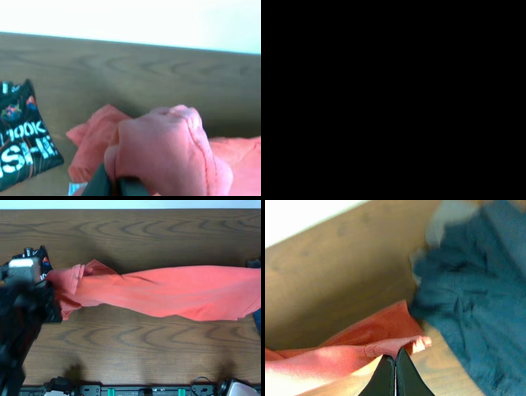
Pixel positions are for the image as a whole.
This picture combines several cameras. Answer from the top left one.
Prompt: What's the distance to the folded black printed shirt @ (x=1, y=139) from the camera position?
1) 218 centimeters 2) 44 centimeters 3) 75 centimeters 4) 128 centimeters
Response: 2)

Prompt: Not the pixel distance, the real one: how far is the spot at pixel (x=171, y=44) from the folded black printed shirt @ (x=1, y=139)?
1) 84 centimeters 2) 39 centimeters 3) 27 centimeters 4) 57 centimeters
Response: 4)

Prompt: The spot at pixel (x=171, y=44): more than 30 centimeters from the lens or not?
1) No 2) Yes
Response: 2)

